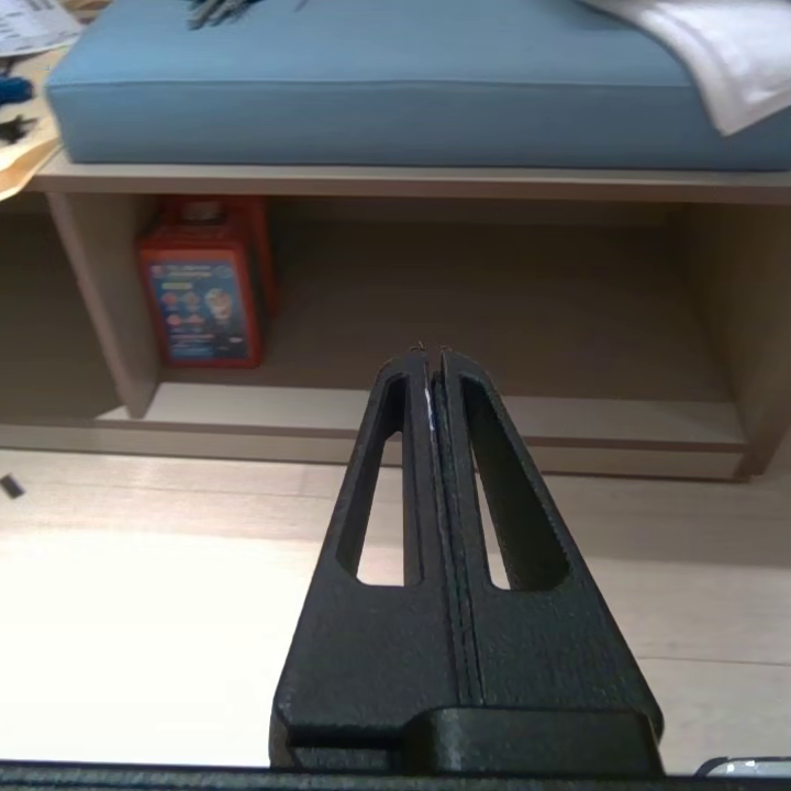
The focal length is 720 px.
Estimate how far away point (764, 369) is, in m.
0.859
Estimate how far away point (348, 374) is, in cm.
99.5
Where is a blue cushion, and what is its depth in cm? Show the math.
Pixel: (490, 84)
Endpoints: (50, 78), (693, 85)
Size in pixels = √((693 − 50)² + (85 − 78)²) = 643 px
True size ≈ 58.3 cm
Distance from the camera = focal length × true size / size in pixels = 720 × 58.3 / 643 = 65.3 cm
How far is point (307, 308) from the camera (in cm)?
109.0
